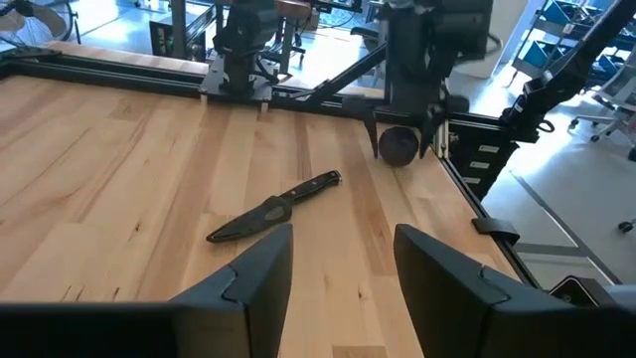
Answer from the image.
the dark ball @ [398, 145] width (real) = 0.061 metres.
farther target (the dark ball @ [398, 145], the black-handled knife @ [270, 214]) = The dark ball.
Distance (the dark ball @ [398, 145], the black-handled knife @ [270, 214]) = 0.246 metres.
